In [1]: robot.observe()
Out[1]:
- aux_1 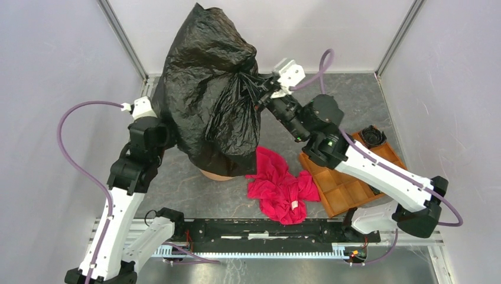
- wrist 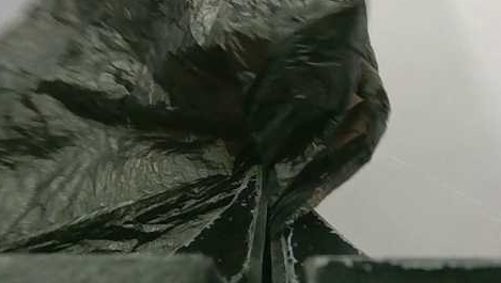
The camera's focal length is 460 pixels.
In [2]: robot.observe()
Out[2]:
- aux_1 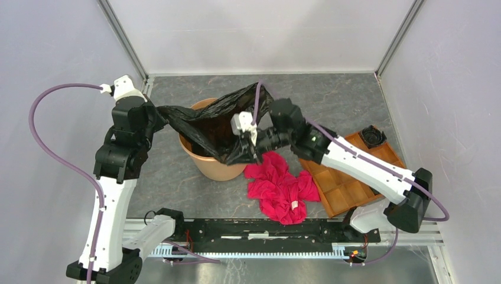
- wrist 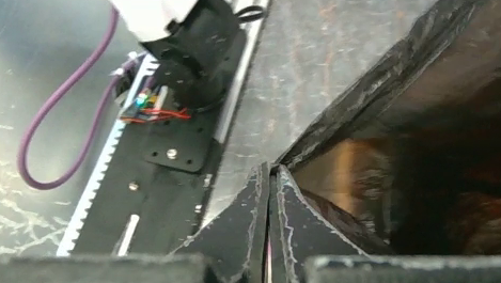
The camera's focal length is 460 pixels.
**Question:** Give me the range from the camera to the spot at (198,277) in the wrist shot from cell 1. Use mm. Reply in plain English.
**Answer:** The spot at (198,277) in the wrist shot from cell 1 appears at a camera distance of 36 mm.

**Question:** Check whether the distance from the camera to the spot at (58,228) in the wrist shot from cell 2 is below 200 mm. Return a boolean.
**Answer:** False

